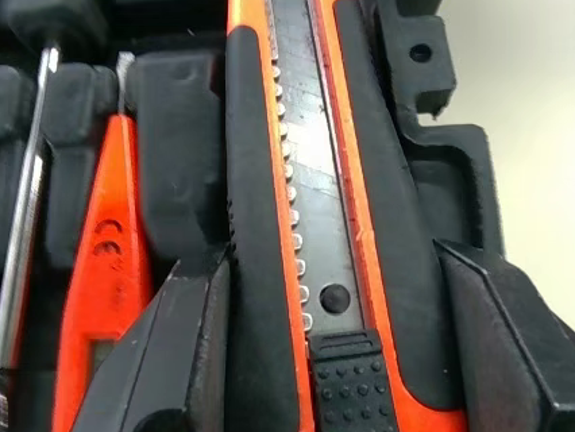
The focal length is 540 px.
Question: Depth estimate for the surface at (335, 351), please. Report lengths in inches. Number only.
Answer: 3.2

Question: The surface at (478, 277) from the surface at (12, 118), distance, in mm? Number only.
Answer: 101

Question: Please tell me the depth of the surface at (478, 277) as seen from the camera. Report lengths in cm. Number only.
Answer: 7.7

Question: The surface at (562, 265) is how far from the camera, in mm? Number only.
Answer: 121

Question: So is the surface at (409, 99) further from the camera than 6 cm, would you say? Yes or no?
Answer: yes

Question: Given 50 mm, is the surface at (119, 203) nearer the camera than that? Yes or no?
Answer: no

